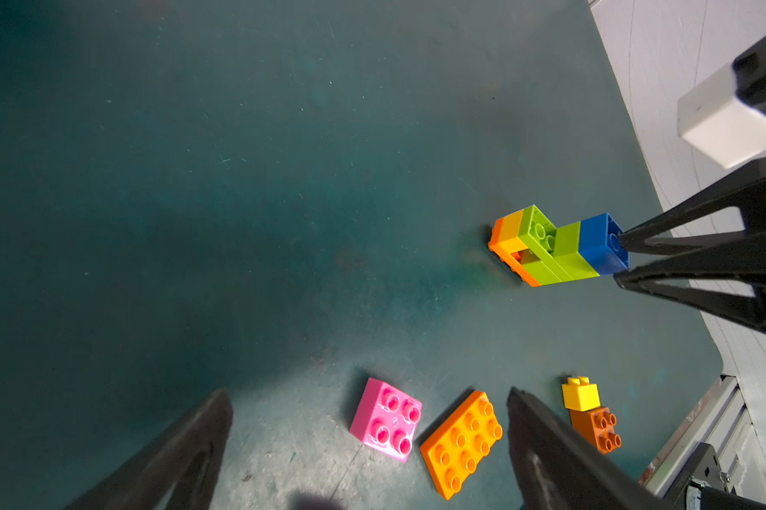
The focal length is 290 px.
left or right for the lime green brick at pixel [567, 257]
right

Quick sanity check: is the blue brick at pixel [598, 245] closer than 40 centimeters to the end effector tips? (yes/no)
yes

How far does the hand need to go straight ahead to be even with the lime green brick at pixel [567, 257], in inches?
5.2 inches

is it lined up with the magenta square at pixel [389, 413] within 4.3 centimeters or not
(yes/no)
no

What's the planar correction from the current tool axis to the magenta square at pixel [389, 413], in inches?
right by 0.4 inches, down by 2.6 inches

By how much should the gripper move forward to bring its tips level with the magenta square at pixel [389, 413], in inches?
1.7 inches

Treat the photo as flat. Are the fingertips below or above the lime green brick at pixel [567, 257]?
below

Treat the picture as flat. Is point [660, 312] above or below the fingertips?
above

